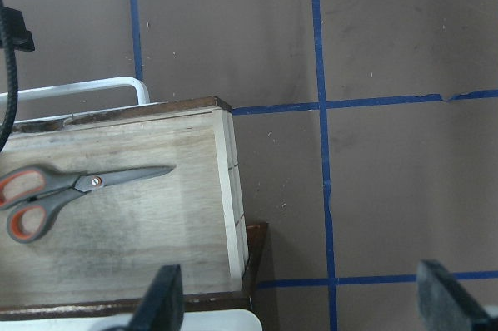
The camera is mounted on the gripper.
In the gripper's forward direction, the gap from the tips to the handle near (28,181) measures 25 centimeters.
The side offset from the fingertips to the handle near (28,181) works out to 27 centimeters to the left.
